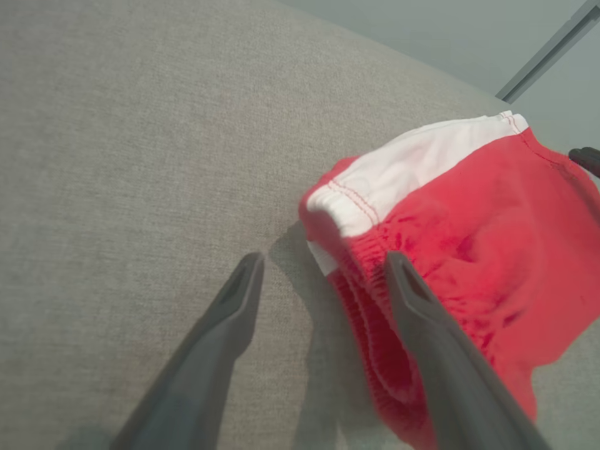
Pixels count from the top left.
1. Which is farther from the spot the photo was taken from, the point at x=85, y=287 or the point at x=86, y=130?
The point at x=86, y=130
2. Which is nearest the camera out of the point at x=309, y=110 and the point at x=32, y=269?
The point at x=32, y=269
3. Which of the point at x=134, y=268 and the point at x=557, y=94 is at the front, depth-wise?
The point at x=134, y=268
4. what depth is the point at x=292, y=85 at
A rough figure will do.
220 millimetres
5. In three-dimensional space, how far apart are the point at x=557, y=94 and the point at x=85, y=287? A rough figure will do.
1001 millimetres
